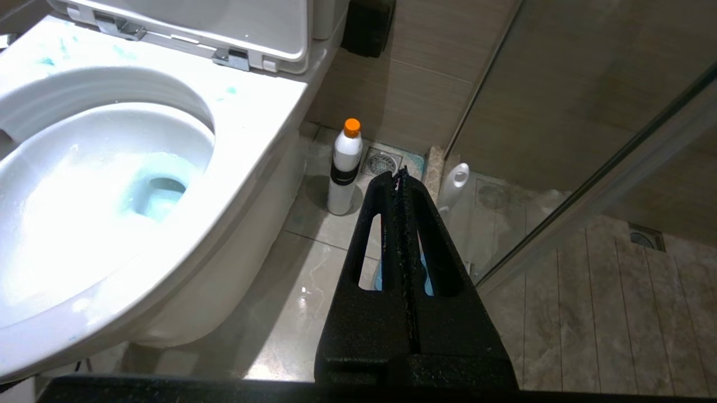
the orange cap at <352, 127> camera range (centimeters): 69.6
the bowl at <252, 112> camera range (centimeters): 48.9
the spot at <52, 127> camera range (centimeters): 50.8
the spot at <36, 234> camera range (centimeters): 47.2
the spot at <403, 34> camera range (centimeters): 77.8
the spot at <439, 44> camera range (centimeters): 77.1
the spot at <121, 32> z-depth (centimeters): 51.7
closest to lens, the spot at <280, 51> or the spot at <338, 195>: spot at <280, 51>
